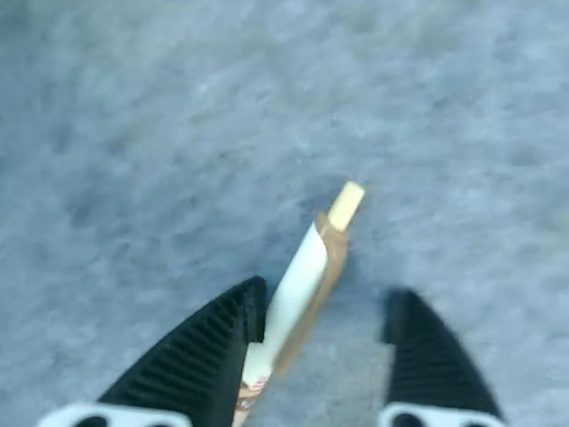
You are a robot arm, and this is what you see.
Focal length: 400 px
Looking at the spot at (201, 281) and the spot at (155, 91), the one further back is the spot at (201, 281).
Relative to the camera, the tan pen @ (305, 268) sits at a depth of 0.11 m.
The distance from the spot at (142, 202) to the tan pen @ (305, 268) is 0.05 m.
From the look of it, the spot at (142, 202) is 0.11 m from the camera.
The spot at (293, 49) sits 0.10 m from the camera.
The spot at (50, 213) appears at a camera distance of 0.12 m.
The depth of the spot at (232, 214) is 0.11 m.
